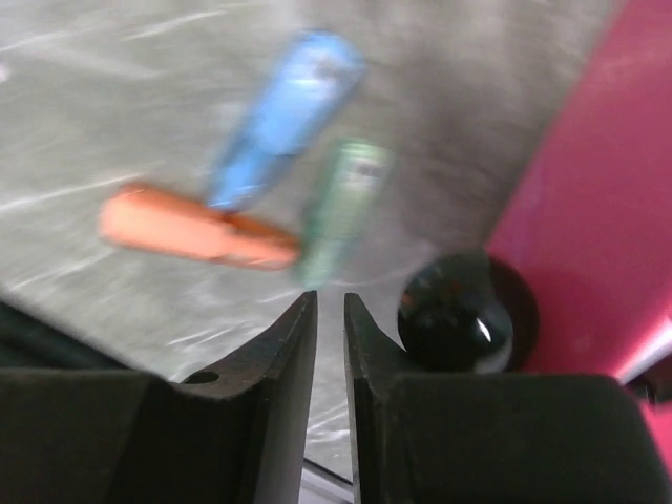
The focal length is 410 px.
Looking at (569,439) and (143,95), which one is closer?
(569,439)

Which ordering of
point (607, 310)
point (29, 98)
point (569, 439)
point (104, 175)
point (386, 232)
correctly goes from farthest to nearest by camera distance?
point (386, 232) → point (104, 175) → point (29, 98) → point (607, 310) → point (569, 439)

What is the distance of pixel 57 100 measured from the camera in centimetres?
14.6

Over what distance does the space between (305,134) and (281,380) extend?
11.9cm

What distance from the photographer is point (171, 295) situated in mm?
210

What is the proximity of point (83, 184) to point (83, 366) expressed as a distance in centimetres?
10.5

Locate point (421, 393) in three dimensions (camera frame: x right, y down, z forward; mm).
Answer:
(6, 11, 32)

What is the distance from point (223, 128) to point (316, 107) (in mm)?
40

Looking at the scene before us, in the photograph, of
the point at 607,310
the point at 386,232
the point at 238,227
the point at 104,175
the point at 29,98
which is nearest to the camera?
the point at 607,310

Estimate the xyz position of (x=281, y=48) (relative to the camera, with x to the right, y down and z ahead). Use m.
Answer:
(-0.024, -0.078, 0.160)

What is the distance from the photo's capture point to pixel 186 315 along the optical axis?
220 mm

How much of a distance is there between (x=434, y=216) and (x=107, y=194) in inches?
6.44

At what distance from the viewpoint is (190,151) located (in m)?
0.172

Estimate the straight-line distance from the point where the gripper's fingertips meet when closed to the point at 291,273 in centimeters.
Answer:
8.0

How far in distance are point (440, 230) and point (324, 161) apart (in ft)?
0.288

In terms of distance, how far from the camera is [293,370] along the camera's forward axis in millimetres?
91

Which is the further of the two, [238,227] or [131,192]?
[238,227]

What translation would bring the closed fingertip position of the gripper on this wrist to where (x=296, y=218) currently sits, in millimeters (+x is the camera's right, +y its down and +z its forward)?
(-18, -34, 58)

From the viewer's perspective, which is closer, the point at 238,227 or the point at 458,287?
the point at 458,287

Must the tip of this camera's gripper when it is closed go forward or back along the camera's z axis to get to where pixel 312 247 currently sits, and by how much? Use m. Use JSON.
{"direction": "forward", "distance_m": 0.060}

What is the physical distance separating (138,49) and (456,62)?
0.431 ft

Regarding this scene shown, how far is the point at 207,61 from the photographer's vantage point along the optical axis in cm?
15.4

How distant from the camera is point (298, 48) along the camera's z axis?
0.156m

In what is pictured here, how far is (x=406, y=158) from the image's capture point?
0.207 m

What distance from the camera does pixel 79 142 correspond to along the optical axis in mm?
156

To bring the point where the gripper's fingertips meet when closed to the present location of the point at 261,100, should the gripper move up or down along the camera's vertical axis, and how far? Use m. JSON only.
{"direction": "up", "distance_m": 0.077}

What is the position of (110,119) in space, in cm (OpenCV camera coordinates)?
(-8.8, -5.0, 15.5)
